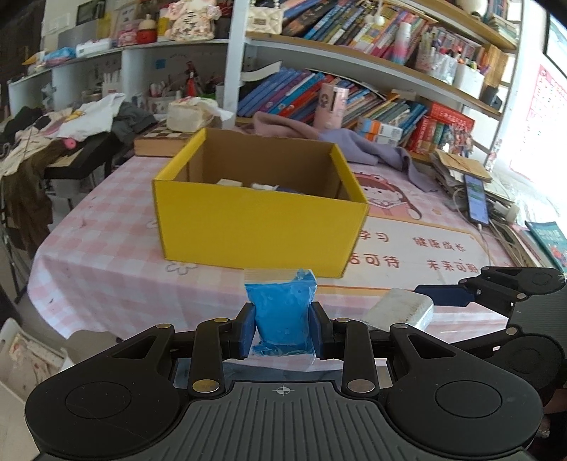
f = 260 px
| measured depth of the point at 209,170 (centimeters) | 46.3 |
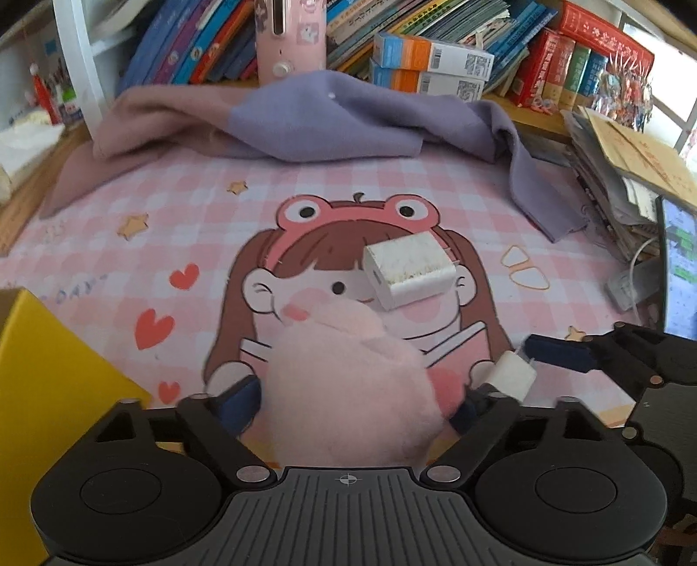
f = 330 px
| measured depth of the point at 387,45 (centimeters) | 28.5 |
